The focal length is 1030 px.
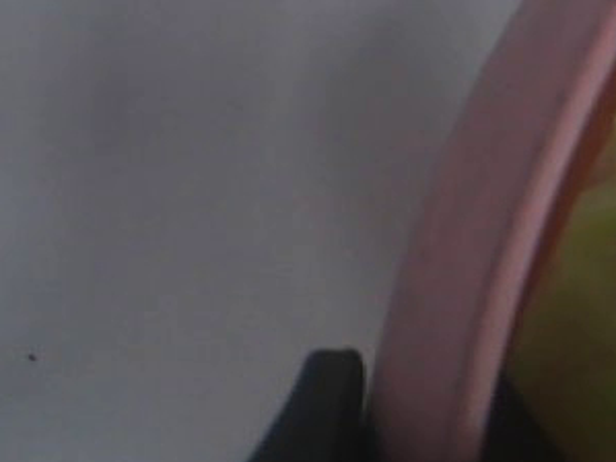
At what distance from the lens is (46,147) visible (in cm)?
21.3

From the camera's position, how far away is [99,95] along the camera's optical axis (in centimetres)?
21.7

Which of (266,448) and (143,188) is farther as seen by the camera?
(143,188)

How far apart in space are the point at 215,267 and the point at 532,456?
146 mm

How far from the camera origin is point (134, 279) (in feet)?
0.73

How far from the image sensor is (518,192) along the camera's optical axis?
0.09 m

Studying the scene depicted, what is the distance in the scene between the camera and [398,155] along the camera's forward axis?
0.827 ft

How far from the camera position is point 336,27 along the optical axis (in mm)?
242

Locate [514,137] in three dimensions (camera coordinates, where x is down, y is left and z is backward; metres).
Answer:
(-0.009, -0.019, -0.095)

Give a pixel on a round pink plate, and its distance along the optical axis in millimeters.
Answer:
[555, 116], 90 millimeters

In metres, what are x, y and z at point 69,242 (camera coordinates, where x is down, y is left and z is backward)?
(0.002, 0.049, -0.216)

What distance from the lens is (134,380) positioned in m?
0.22

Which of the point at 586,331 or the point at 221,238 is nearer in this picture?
the point at 586,331

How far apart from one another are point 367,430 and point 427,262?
0.057 ft

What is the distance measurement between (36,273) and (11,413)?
0.091 ft

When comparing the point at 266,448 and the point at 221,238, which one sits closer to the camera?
the point at 266,448

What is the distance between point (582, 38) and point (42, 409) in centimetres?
15.6

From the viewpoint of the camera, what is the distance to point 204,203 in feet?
0.75
